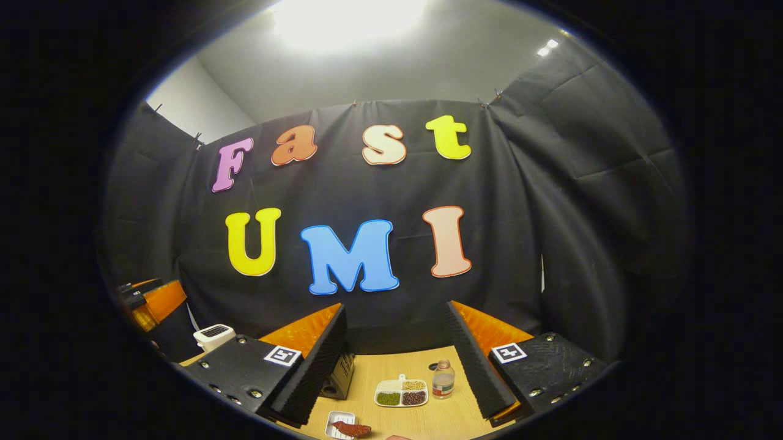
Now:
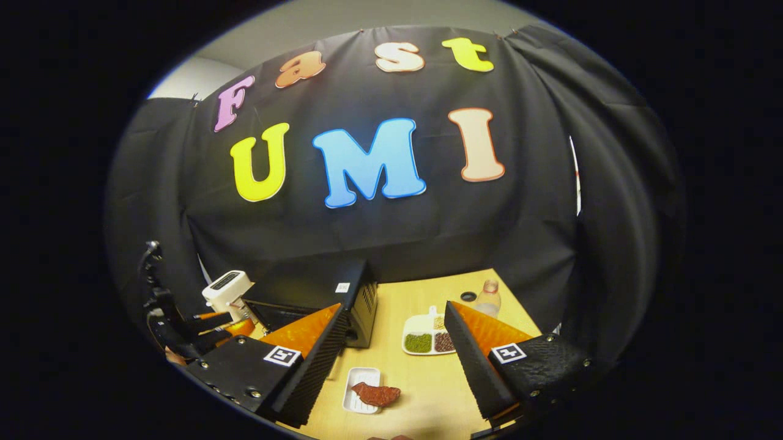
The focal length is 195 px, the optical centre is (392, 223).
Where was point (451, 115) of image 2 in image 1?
[425, 215]
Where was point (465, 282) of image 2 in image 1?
[434, 356]
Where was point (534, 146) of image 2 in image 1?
[502, 236]
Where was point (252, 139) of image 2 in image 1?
[246, 215]
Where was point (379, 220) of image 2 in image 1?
[357, 307]
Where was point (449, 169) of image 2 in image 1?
[420, 265]
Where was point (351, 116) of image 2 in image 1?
[336, 211]
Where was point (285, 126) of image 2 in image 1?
[277, 212]
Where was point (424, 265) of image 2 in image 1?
[397, 344]
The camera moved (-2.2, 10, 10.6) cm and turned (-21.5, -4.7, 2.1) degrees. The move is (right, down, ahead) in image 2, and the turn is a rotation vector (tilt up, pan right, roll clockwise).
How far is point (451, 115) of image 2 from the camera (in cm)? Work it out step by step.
Match in image 1: (425, 215)
Lens distortion: too large to triangulate
Depth ~ 51.4 cm
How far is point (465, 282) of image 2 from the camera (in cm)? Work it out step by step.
Match in image 1: (434, 356)
Lens distortion: too large to triangulate
Depth ~ 63.6 cm
